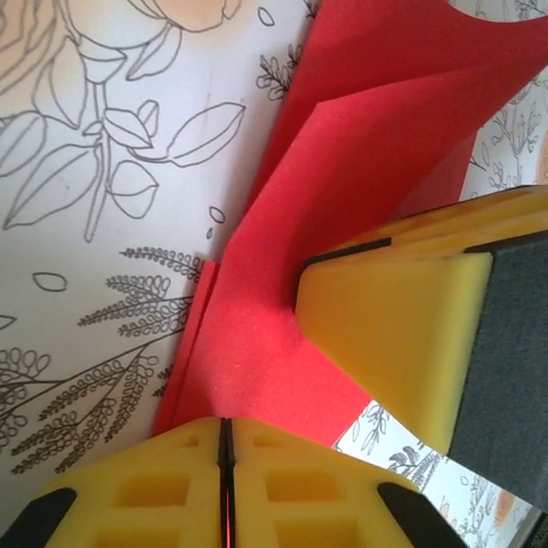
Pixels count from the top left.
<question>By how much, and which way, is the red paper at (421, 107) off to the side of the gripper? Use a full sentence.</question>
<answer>Seen from the wrist camera, the red paper at (421, 107) is offset from the fingertips by 1.9in right.</answer>
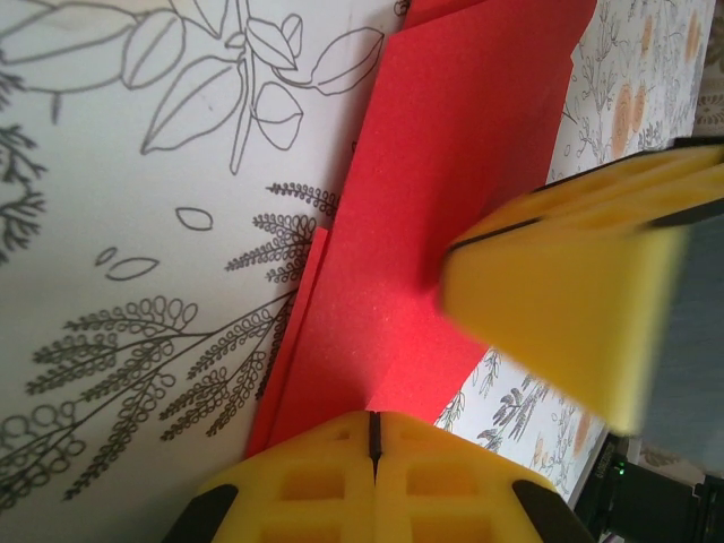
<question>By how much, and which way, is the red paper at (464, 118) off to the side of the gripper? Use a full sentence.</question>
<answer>Seen from the wrist camera, the red paper at (464, 118) is offset from the fingertips by 0.8in right.</answer>
